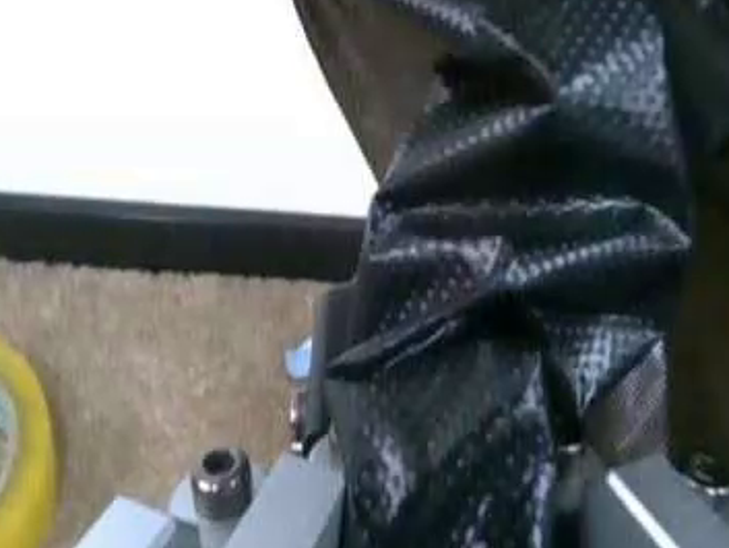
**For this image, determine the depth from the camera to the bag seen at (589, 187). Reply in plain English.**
9.4 cm or so.

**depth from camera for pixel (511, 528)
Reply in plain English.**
Somewhere near 8.3 cm.

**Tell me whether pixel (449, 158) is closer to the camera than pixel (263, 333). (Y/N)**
Y

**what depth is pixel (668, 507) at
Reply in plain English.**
I'd say 7.9 cm.

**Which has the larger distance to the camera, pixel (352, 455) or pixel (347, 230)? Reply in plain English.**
The farther one is pixel (347, 230).

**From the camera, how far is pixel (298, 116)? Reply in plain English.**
Roughly 49.3 cm from the viewpoint.

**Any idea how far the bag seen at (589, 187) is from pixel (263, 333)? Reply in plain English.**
Close to 40.9 cm.

